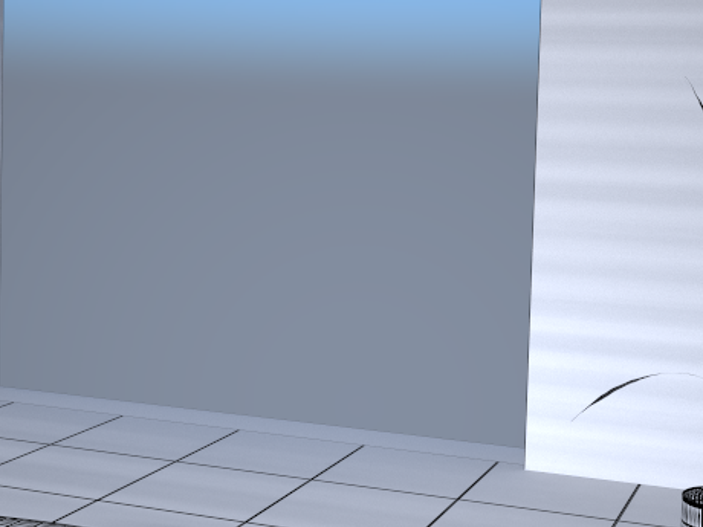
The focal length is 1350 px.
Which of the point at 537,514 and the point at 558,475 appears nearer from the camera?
the point at 537,514

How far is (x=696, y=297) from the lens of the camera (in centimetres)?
529

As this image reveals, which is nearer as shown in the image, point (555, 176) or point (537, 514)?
point (537, 514)

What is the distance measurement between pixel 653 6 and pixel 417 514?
215 cm

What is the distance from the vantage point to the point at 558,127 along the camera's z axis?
5.42 m

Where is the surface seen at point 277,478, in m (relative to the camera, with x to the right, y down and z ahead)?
(-0.29, 0.85, 5.39)

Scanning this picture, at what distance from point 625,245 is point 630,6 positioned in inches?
37.2

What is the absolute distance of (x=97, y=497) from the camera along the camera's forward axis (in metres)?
5.08

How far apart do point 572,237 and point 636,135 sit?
486mm

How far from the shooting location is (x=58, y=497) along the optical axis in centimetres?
507

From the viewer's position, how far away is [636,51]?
528cm

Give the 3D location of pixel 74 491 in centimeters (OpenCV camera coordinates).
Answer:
(-105, 86, 515)

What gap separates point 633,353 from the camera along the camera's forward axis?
541cm

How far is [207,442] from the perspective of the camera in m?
5.92

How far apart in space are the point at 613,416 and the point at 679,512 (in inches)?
20.4

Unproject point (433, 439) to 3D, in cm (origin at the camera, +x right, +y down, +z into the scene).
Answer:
(37, 78, 610)

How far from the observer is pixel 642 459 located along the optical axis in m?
5.44

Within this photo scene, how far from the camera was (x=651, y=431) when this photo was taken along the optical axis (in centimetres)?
541

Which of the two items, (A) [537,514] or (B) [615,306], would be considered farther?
(B) [615,306]

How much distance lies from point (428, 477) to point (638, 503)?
832mm

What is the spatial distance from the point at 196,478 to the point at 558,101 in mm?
2083
